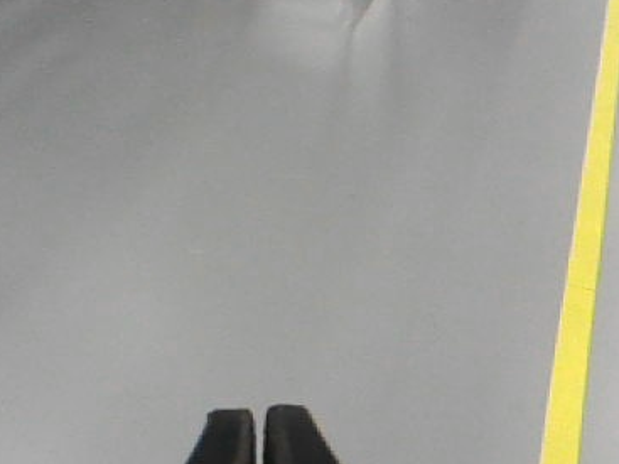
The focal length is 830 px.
Q1. Compare the depth of point column 5, row 270 and point column 471, row 58. Which is farther?
A1. Point column 471, row 58

Q2. How far is point column 422, row 221 from where the picture was taken, in m? Roughly is fine.
A2. 1.8 metres

Q3. Next, the distance between point column 105, row 37 and point column 301, row 201. Answer in m. Roughly is fine.
A3. 0.9 metres

Q4. From the camera, how far is point column 105, row 37, in m? Roughly is fine.
A4. 2.3 metres

Q5. Need the closer of point column 301, row 201 and point column 292, row 24 to the camera.
A5. Point column 301, row 201

Q6. Let me know the depth of point column 81, row 164. Answer in m. Roughly is fine.
A6. 1.9 metres

